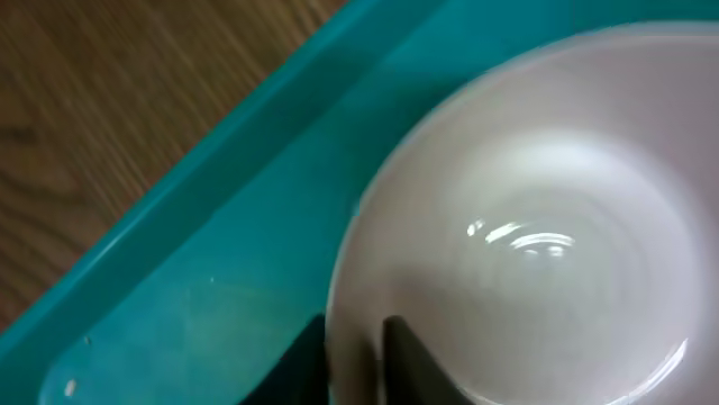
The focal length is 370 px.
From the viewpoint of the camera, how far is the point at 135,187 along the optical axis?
5.17 inches

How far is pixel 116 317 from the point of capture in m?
0.133

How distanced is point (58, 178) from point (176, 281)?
0.198 feet

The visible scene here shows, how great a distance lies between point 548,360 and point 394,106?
0.092 m

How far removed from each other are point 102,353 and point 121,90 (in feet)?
0.318

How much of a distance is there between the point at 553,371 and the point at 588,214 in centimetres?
4.9

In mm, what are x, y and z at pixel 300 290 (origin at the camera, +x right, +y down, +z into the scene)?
(-19, 31, 125)

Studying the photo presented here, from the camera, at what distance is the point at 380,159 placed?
0.389 ft

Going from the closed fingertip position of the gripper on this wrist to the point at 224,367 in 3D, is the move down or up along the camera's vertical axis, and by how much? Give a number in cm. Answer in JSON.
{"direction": "down", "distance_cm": 2.4}

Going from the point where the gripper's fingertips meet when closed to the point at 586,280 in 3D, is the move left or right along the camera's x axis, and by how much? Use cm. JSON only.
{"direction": "right", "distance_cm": 7.0}

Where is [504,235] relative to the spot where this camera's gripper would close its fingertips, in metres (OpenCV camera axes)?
(0.045, -0.025, 0.014)

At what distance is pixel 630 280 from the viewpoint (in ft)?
0.360

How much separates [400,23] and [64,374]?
0.574 feet

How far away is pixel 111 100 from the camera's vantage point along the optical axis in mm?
131

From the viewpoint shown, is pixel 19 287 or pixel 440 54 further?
pixel 19 287

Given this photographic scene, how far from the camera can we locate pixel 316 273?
0.405ft

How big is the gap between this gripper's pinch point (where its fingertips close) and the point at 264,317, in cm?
4.5

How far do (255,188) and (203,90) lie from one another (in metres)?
0.039

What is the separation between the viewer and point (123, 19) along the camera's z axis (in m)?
0.128

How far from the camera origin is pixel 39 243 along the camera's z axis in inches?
5.42

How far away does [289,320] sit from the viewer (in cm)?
12.6

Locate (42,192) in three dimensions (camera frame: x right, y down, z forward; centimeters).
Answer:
(-11.9, -0.3, 13.6)

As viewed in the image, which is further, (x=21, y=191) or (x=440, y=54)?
(x=21, y=191)

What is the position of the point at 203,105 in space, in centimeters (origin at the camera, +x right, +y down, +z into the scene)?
(-5.3, -3.3, 12.6)
